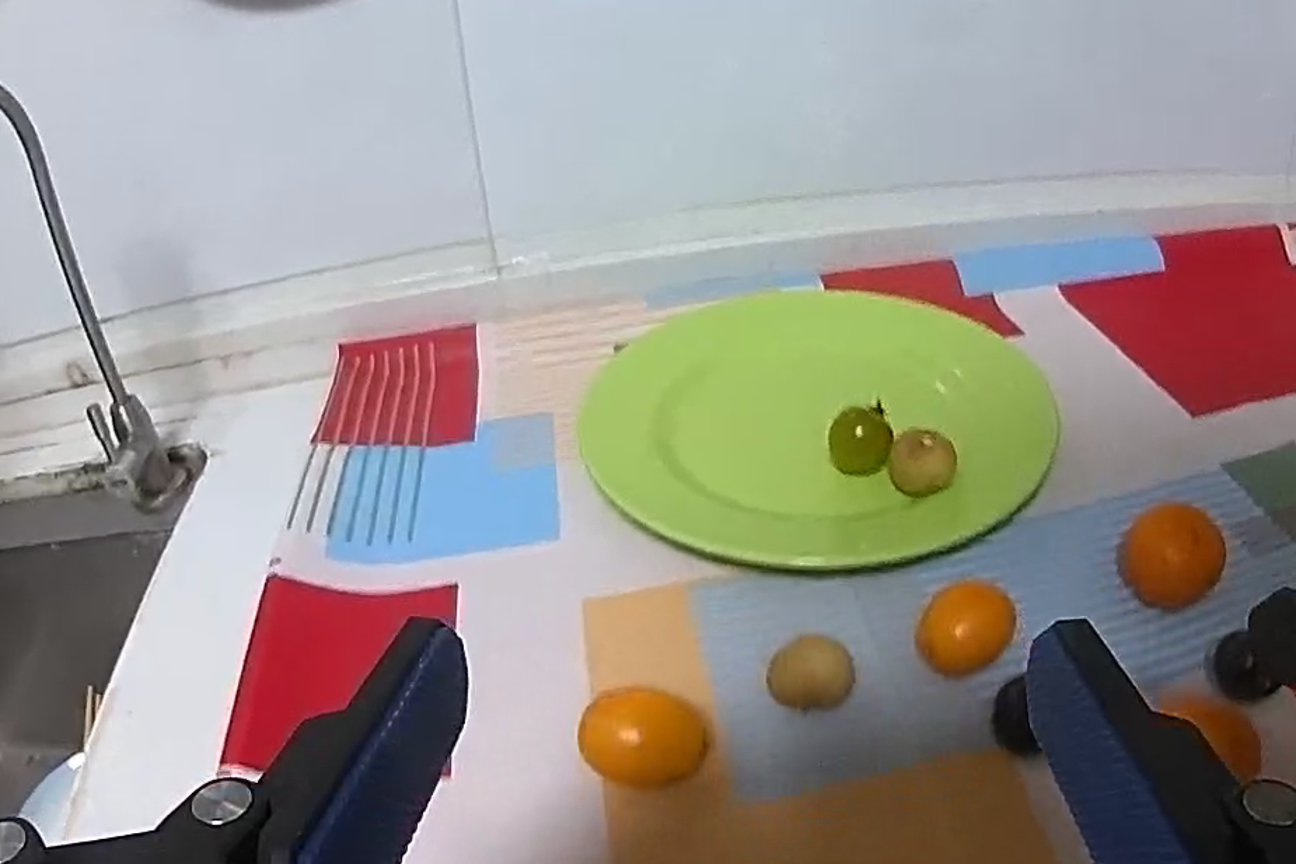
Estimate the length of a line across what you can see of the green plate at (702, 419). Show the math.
Real size ~ 21.7 cm
Edges: (576, 431), (1059, 431)
Apparent size = 1059 - 576 = 483 px
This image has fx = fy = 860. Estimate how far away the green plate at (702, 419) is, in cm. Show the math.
Depth = focal length * real size / apparent size = 860 * 21.7 / 483 = 38.6 cm
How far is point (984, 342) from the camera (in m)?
0.433
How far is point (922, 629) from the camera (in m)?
0.277
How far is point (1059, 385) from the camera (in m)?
0.431
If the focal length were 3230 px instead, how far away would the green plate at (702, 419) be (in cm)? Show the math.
Depth = focal length * real size / apparent size = 3230 * 21.7 / 483 = 145.1 cm
